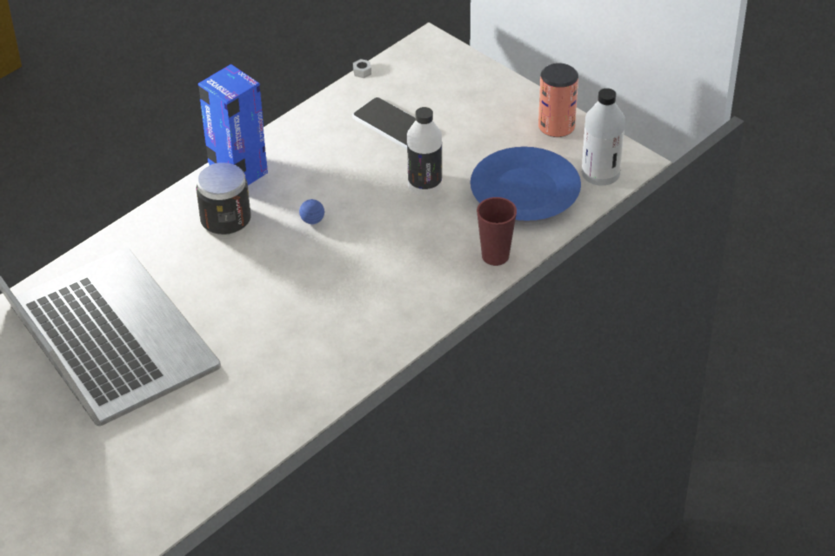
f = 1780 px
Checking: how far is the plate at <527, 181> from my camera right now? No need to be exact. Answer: ~10 feet
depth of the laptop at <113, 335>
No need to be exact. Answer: ~9 feet
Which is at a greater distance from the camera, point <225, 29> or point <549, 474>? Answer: point <225, 29>
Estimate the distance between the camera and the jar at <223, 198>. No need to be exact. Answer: ~10 feet
